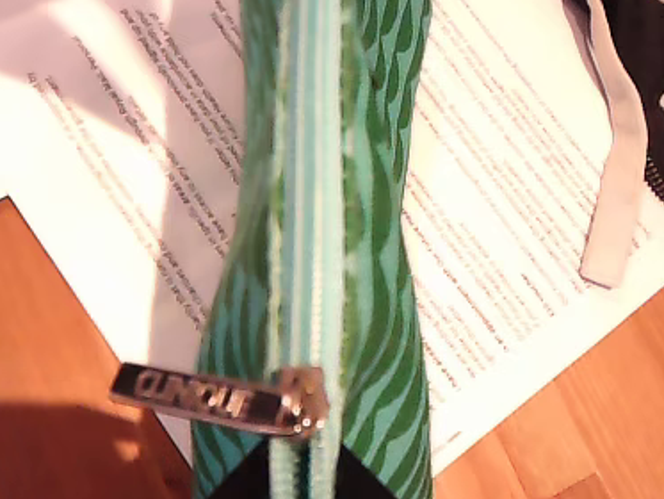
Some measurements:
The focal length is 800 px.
> farther from camera: the surface at [538, 205] or the surface at [41, 180]?
surface at [538, 205]
> Depth ordering question: the surface at [301, 439] in front of the surface at [47, 430] relative to the camera?
Yes
> the camera and the surface at [168, 291] less than 60 centimetres apart?
Yes
